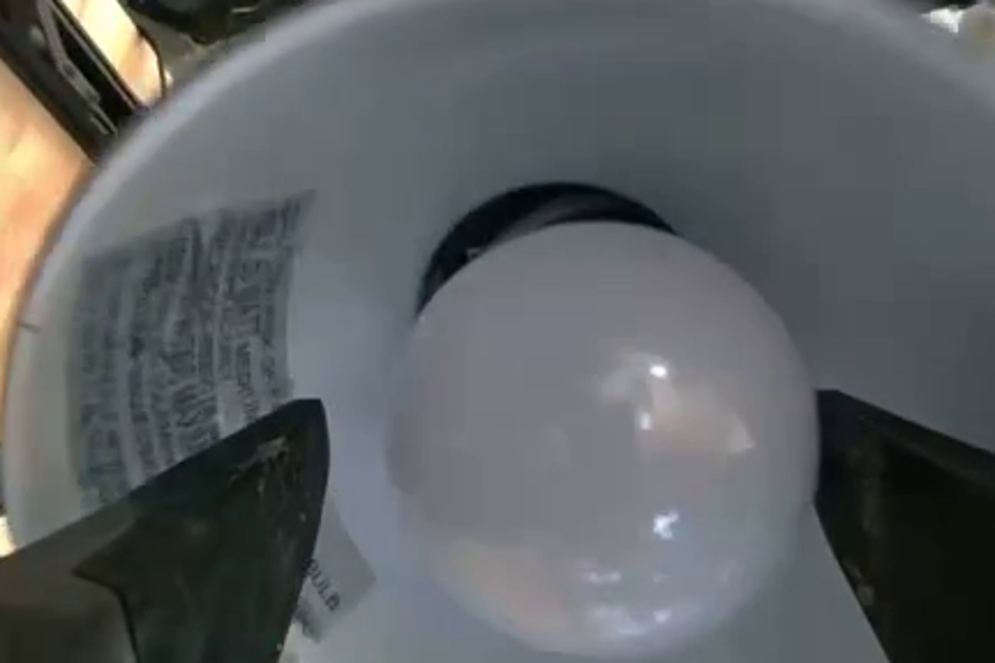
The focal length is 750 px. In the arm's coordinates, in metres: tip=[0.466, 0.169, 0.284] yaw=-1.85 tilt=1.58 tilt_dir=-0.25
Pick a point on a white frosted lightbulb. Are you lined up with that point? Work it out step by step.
White frosted lightbulb: pixel (603, 449)
Where the gripper would land if lowered vertically: left of the image
Offset right in the image ~ -0.006 m, after correcting for the viewing angle (in raw pixels, the point is right of the landing spot)
Offset up in the image ~ -0.018 m
Image right, in the arm's axes = (cos(yaw), sin(yaw)) = (cos(-1.85), sin(-1.85)) = (-0.276, -0.961)
Image up, in the arm's axes = (-sin(yaw), cos(yaw)) = (0.961, -0.276)
Move = offset right * image right + offset up * image up = -0.006 * (-0.276, -0.961) + (-0.018) * (0.961, -0.276) = (-0.016, 0.011) m
Target = tip + move = (0.466, 0.169) + (-0.016, 0.011) = (0.450, 0.180) m
Length of the move = sqrt((-0.016)**2 + 0.011**2) = 0.019 m
Lined up (within 0.02 m)? 0.019 < 0.02, so yes
